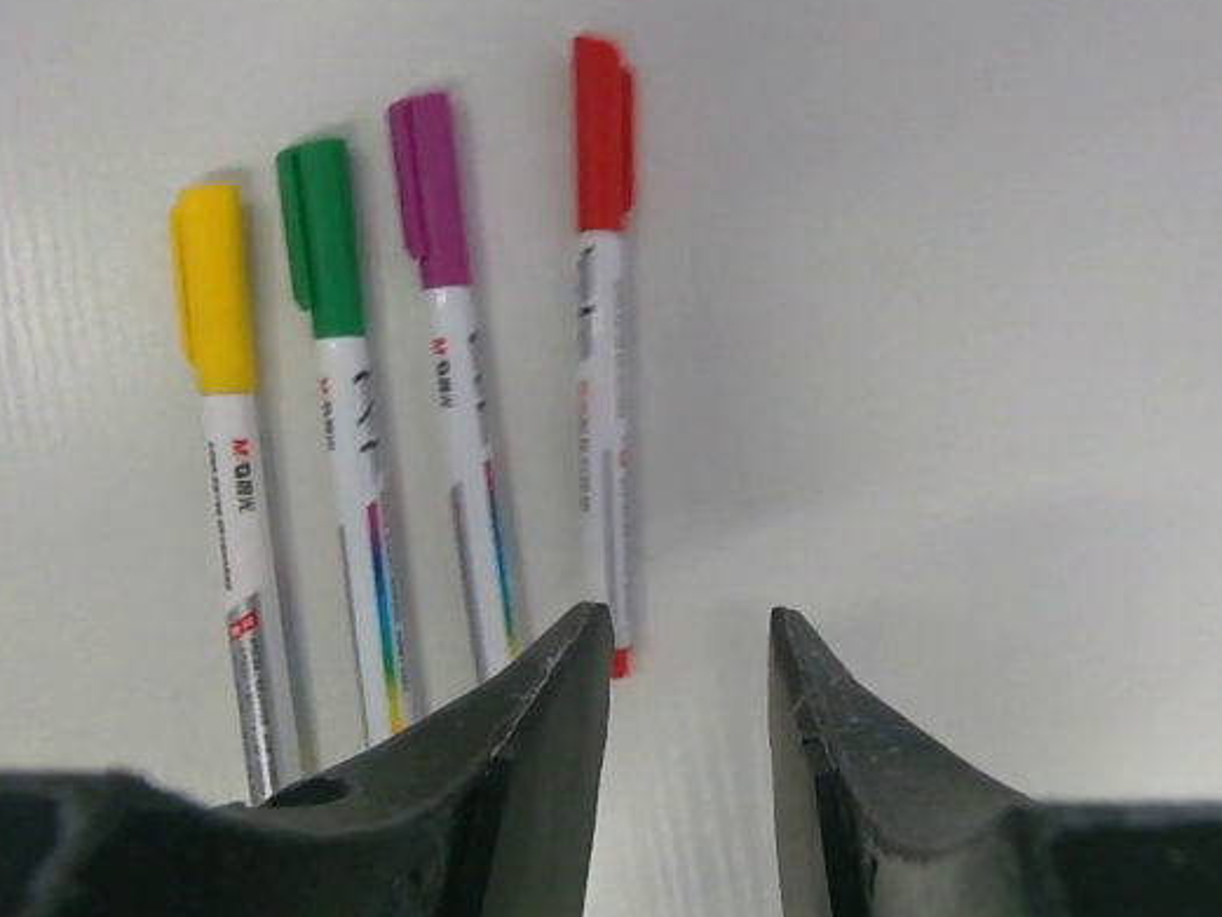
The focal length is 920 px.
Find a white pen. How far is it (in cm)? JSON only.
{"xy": [425, 151], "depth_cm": 19.0}
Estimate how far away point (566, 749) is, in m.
0.103
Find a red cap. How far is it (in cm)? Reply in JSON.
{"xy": [601, 76], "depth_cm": 19.8}
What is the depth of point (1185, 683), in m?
0.261
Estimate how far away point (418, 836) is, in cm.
6.0
